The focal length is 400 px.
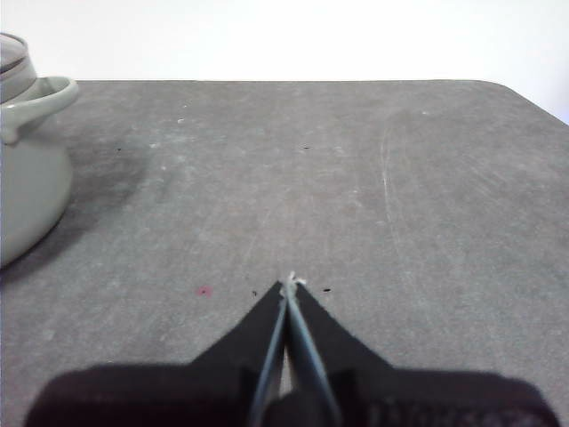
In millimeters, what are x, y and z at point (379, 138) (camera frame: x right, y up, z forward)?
(113, 95, 516)

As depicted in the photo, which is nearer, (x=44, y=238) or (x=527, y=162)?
(x=44, y=238)

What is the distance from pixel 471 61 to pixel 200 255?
61.7 centimetres

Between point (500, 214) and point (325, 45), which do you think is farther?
point (325, 45)

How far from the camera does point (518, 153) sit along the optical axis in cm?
48.0

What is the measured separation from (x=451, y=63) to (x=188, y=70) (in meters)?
0.46

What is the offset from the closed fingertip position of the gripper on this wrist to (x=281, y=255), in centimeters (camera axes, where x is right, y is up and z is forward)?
(-0.9, -0.5, 19.6)

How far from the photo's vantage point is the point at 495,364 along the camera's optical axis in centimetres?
23.9

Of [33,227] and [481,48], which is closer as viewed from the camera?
[33,227]

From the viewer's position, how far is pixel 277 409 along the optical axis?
92 millimetres

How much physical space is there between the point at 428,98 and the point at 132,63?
0.50 metres

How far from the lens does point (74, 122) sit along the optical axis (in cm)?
54.6

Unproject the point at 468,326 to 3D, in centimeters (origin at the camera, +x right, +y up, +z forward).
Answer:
(11.5, -7.5, 26.2)

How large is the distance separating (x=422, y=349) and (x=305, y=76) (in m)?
0.57

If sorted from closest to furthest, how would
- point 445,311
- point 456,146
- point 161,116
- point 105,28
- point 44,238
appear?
1. point 445,311
2. point 44,238
3. point 456,146
4. point 161,116
5. point 105,28

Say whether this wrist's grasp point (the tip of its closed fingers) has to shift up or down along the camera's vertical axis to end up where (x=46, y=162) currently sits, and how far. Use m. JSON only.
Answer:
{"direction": "up", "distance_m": 0.067}

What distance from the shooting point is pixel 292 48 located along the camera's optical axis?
0.68 m

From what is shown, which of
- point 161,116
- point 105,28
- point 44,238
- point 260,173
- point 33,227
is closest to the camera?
point 33,227

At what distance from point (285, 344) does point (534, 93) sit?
2.622 ft

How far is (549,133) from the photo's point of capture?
53.2cm

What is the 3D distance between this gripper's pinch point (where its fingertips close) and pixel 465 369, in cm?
16.3

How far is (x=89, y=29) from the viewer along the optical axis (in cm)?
65.8

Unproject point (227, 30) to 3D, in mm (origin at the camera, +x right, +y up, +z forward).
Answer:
(-106, 299, 663)

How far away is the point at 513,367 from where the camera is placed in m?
0.24

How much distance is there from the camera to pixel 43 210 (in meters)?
0.30

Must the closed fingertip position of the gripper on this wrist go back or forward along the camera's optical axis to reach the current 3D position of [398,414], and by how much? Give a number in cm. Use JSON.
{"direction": "back", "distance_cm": 7.0}

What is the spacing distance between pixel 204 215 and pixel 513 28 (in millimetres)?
621
